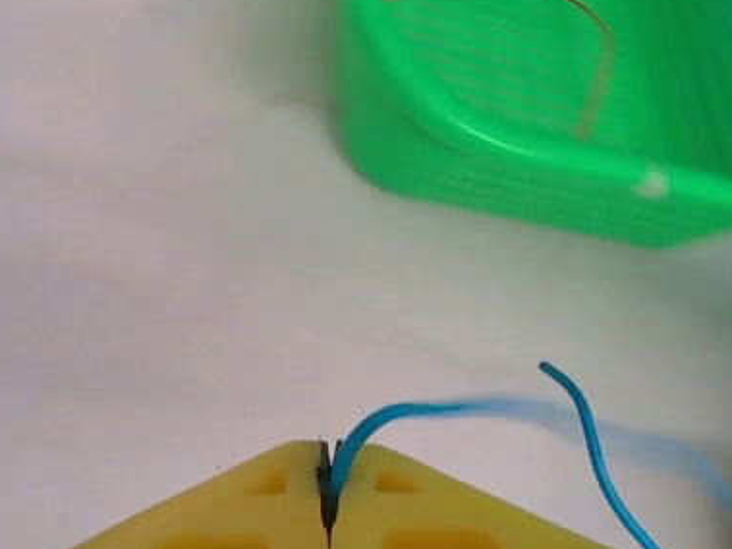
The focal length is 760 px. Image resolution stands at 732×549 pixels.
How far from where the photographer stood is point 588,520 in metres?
0.32

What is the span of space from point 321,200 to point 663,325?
0.596 ft

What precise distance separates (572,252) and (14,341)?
0.832 ft

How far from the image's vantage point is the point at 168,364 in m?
0.27

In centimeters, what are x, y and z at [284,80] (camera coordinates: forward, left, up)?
(34.4, 3.8, 9.0)

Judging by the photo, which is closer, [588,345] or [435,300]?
[435,300]

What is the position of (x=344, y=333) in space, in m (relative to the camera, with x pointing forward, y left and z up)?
(0.306, 0.009, -0.023)

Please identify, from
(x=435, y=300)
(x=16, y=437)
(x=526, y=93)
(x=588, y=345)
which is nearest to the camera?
(x=16, y=437)

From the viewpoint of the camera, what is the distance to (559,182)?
0.985 feet

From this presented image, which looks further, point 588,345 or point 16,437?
point 588,345

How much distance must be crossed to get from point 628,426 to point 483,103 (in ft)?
0.55

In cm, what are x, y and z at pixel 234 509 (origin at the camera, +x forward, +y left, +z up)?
(7.6, 1.3, -2.3)

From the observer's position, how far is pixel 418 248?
33.8 cm

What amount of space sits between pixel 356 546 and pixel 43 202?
0.795 ft

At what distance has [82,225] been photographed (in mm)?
277

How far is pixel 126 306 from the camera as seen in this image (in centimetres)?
27.3

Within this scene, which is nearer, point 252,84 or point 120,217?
point 120,217

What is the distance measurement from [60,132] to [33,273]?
0.06 meters

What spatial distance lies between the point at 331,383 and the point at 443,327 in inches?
2.32

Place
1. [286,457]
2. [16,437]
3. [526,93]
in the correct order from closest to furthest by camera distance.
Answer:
[286,457] → [16,437] → [526,93]

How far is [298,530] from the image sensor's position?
2.86 inches

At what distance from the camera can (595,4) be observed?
462 mm

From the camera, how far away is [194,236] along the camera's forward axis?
0.968 feet
